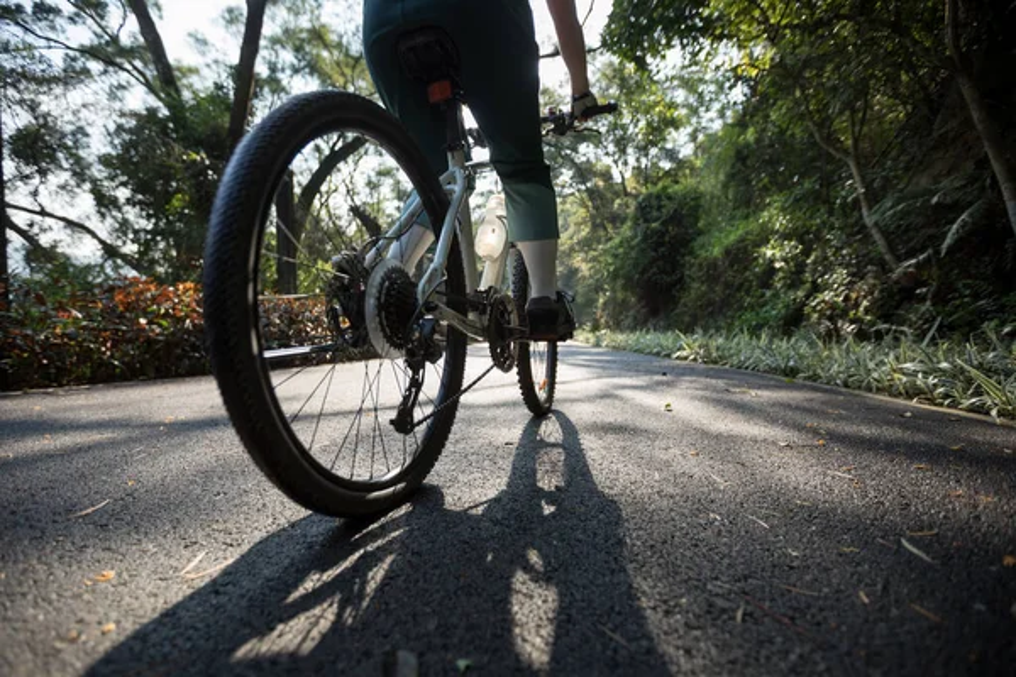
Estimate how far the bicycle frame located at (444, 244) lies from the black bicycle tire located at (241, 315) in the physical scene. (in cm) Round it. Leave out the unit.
52
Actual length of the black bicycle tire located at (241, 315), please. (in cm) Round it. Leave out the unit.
59
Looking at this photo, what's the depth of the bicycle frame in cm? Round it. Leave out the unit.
118
